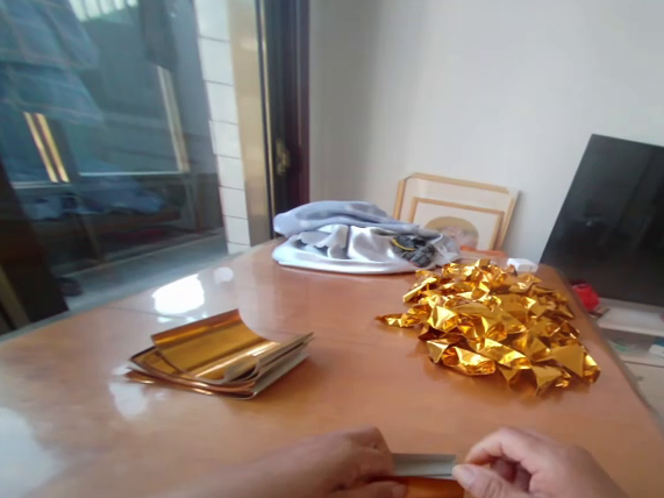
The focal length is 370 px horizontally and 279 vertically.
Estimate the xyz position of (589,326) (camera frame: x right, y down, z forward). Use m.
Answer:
(0.492, 0.188, 0.599)

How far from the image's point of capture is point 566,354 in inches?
16.48

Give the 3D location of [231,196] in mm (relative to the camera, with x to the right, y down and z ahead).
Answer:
(-324, -232, 1653)

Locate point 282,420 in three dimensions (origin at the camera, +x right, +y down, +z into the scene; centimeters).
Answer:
(-5.3, 23.1, 38.1)

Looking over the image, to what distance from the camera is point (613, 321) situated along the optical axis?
3.702 ft

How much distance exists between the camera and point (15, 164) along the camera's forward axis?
3091 mm

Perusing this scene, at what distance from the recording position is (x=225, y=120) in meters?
1.523

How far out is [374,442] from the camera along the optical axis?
0.914 feet

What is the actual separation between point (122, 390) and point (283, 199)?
1173 millimetres

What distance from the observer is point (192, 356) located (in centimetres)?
48.0

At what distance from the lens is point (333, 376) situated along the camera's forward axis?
452 mm

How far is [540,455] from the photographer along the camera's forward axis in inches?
7.26

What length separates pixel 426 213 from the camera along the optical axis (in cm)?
163.7

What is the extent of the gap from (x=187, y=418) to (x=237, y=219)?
136.1 centimetres

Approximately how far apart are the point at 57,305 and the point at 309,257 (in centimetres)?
45.9
